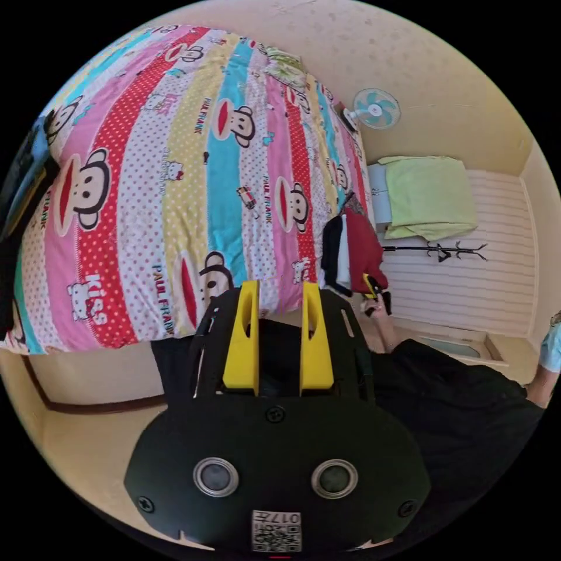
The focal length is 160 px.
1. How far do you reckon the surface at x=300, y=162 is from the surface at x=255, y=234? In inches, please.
approximately 15.2 inches
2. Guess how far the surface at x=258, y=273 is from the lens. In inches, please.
approximately 18.5 inches
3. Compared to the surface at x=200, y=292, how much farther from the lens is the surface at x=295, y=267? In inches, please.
approximately 8.2 inches
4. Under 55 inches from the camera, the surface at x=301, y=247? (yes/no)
yes
